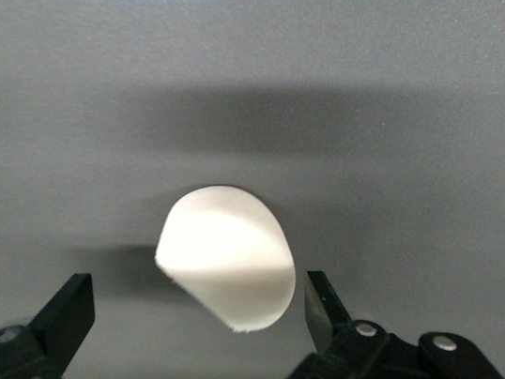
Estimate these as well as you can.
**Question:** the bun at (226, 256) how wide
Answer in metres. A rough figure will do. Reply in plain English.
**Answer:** It measures about 0.07 meters.

